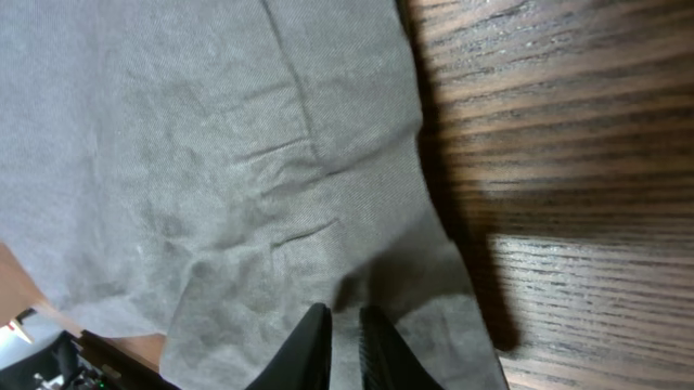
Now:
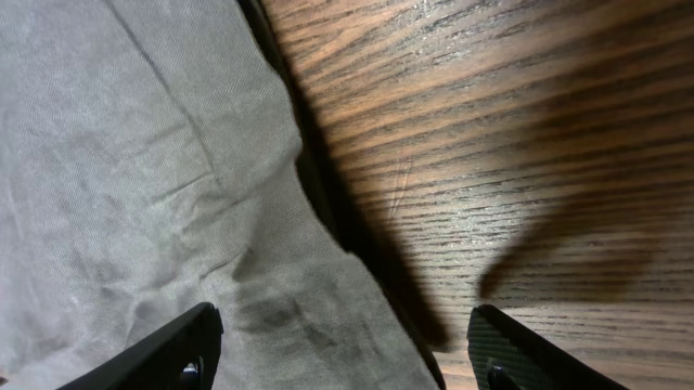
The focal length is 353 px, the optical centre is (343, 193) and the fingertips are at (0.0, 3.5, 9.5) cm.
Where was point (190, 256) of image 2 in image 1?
[266, 222]
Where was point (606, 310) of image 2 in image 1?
out of view
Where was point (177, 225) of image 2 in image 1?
[255, 189]
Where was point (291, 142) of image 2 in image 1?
[408, 115]
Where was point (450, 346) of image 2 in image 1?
[519, 353]
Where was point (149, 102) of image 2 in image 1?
[256, 55]
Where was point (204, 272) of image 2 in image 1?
[279, 240]
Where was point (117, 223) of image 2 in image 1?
[193, 179]
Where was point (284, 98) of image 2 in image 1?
[408, 66]
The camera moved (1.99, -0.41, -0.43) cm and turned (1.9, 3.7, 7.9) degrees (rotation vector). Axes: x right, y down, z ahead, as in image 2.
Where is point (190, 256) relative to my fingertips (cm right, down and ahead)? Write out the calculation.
In image 1: (266, 222)
Lens distortion: small
Corrected for the turn = (266, 222) rotated by (-1.9, -3.7, -7.9) degrees = (247, 246)
Shift in x = 247 - 190 = 57 px
Pixels from centre = 247 - 343 = -96 px
Depth = (focal length × move right - pixels from centre × move ahead) / shift = (353 × 1.99 - (-96) × (-0.43)) / 57 = (702.47 - 41.28) / 57 = 661.19 / 57 = 11.6 cm
Right of the camera = (x - centre x) × depth / focal length = (190 - 343) × 11.6 / 353 = -5.0 cm
Down from the camera = (y - centre y) × depth / focal length = (256 - 193) × 11.6 / 353 = 2.1 cm
From the fingertips = (right, down, depth) - fingertips = (-5.0, 2.1, 11.6) - (0.0, 3.5, 9.5) = (-5.0, -1.4, 2.1) cm
Would the fingertips close on that exact spot? no
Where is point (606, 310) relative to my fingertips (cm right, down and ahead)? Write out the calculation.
In image 1: out of view, so can't triangulate
Depth ≈ 8.7 cm
Right of the camera = (x - centre x) × depth / focal length = (606 - 343) × 8.7 / 353 = 6.5 cm
Down from the camera = (y - centre y) × depth / focal length = (310 - 193) × 8.7 / 353 = 2.9 cm
From the fingertips = (right, down, depth) - fingertips = (6.5, 2.9, 8.7) - (0.0, 3.5, 9.5) = (6.5, -0.6, -0.8) cm
Would the fingertips close on that exact spot? no
